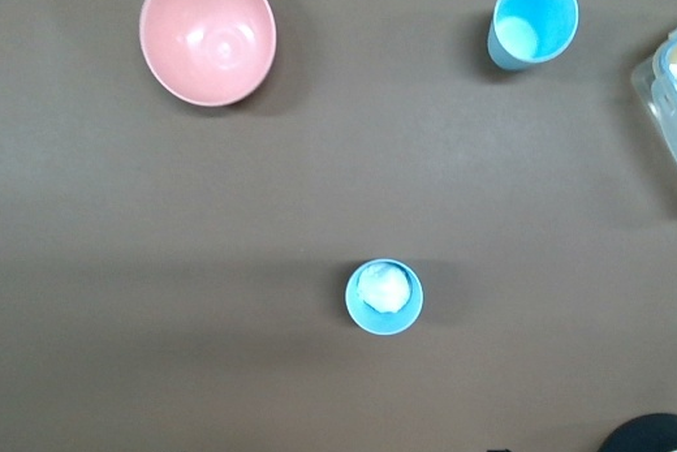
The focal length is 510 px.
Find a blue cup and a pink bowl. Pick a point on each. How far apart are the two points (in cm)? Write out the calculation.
Blue cup: pixel (533, 30), depth ≈ 52.4 cm
Pink bowl: pixel (206, 28), depth ≈ 52.2 cm
Gap across the image ≈ 34.1 cm
Depth gap = 52.4 − 52.2 = 0.2 cm
Straight-line distance = √(gap across the image² + depth gap²) = √(34.1² + 0.2²) = 34.1 cm
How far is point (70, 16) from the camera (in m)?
0.540
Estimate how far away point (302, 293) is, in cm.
58.4
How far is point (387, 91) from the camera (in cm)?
54.5
